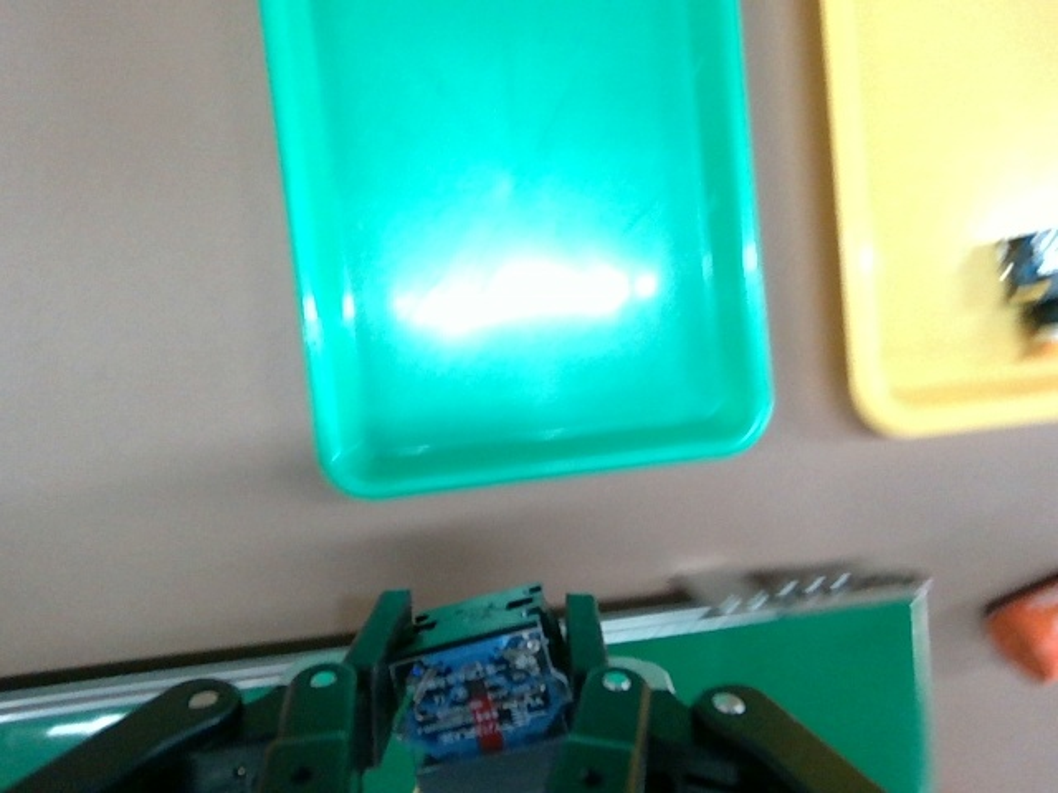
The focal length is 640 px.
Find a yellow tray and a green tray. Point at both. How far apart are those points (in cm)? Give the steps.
Yellow tray: pixel (943, 83), depth ~ 37.9 cm
Green tray: pixel (519, 174), depth ~ 36.6 cm
Gap in the image plane ~ 26.0 cm
Depth gap = 37.9 - 36.6 = 1.3 cm
Straight-line distance = sqrt(gap in the image plane**2 + depth gap**2) = sqrt(26.0**2 + 1.3**2) = 26.0 cm
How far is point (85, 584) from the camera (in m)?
0.363
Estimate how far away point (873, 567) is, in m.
0.398
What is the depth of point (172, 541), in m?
0.365
